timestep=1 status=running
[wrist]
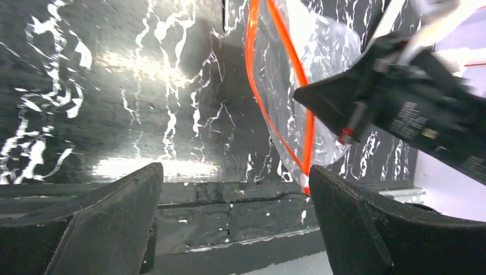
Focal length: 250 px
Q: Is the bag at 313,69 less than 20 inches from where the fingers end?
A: Yes
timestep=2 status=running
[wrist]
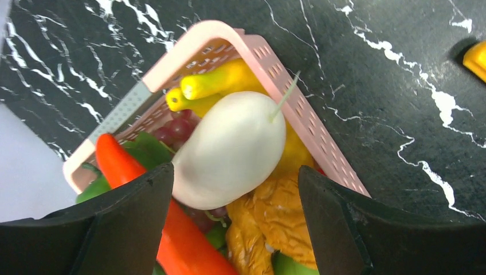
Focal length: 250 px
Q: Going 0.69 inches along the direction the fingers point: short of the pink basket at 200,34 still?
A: Yes
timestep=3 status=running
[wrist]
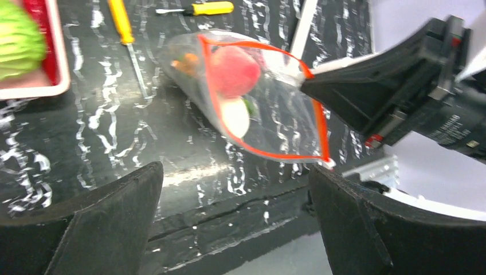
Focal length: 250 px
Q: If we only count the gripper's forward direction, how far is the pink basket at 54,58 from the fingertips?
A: Roughly 7.8 inches.
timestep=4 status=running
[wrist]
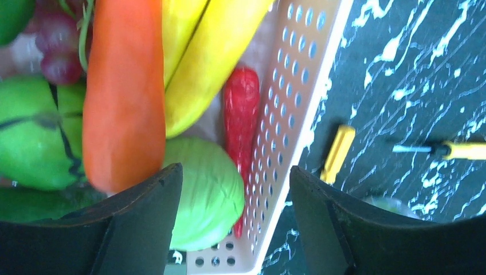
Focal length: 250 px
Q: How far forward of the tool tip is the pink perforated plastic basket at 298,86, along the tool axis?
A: About 1.5 inches along the axis.
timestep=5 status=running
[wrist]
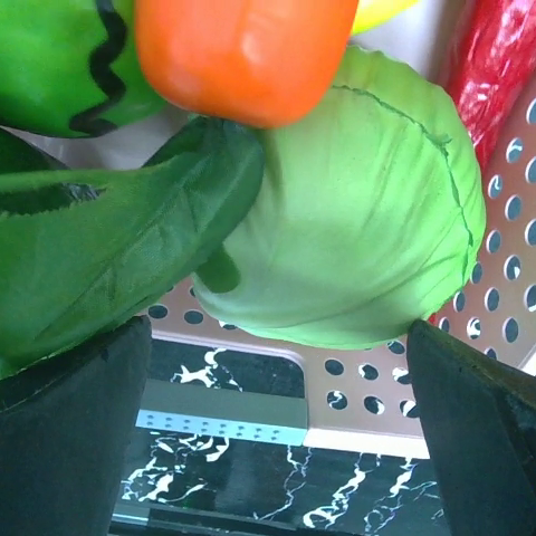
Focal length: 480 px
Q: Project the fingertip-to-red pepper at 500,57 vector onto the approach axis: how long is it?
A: Close to 2.6 inches.
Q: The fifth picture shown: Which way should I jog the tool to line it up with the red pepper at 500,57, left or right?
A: Should be right.
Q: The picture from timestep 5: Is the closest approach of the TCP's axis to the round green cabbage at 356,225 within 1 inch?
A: No
